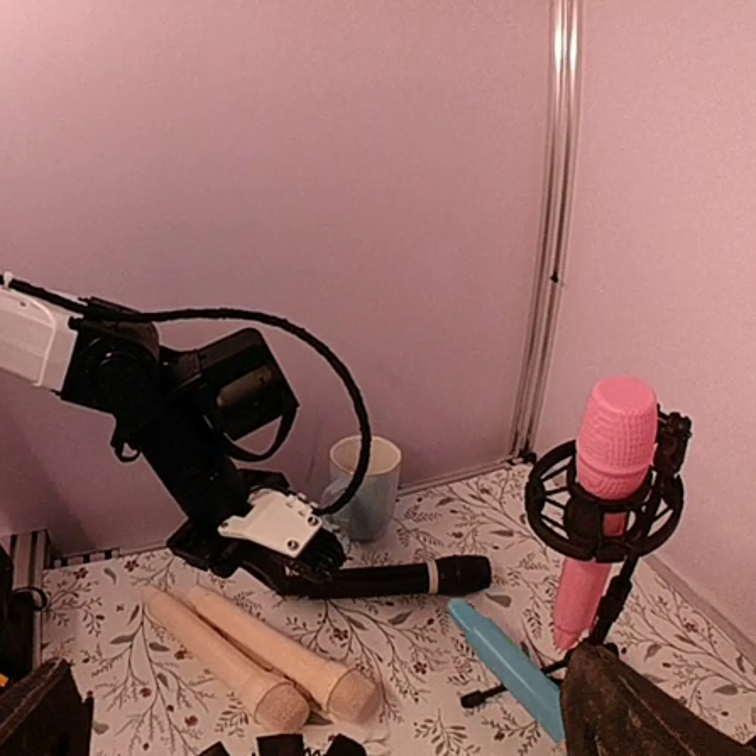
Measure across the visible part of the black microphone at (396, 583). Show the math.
Real span ≈ 21.6 cm
Edge pixels: (293, 595), (492, 572)
Apparent span = √((492 − 293)² + (595 − 572)²) = 200 px
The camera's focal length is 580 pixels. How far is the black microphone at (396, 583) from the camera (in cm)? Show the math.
Depth = focal length × real span / apparent span = 580 × 21.6 / 200 = 62.6 cm
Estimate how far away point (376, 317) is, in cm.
72.7
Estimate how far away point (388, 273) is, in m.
0.706
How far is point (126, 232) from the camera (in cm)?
57.8
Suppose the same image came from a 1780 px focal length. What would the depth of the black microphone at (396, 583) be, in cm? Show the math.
Depth = focal length × real span / apparent span = 1780 × 21.6 / 200 = 192.2 cm
